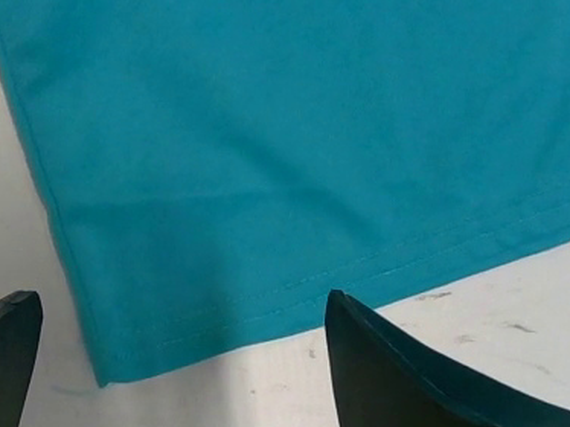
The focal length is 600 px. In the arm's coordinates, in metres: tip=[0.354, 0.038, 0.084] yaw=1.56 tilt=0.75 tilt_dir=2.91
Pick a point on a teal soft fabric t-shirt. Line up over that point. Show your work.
Teal soft fabric t-shirt: at (380, 83)
Going straight down, the gripper lands at: (150, 257)
Gap right in the picture ≈ 0.084 m
Gap up in the picture ≈ 0.063 m
Picture right, in the arm's axes = (cos(yaw), sin(yaw)) = (cos(1.56), sin(1.56)) = (0.011, 1.000)
Picture up, in the arm's axes = (-sin(yaw), cos(yaw)) = (-1.000, 0.011)
Move = gap right * picture right + gap up * picture up = 0.084 * (0.011, 1.000) + 0.063 * (-1.000, 0.011) = (-0.062, 0.085) m
Target = tip + move = (0.354, 0.038) + (-0.062, 0.085) = (0.292, 0.123) m
Distance to move = sqrt((-0.062)^2 + 0.085^2) = 0.105 m
Lined up before the move (within 0.02 m)? 0.105 >= 0.02, so no
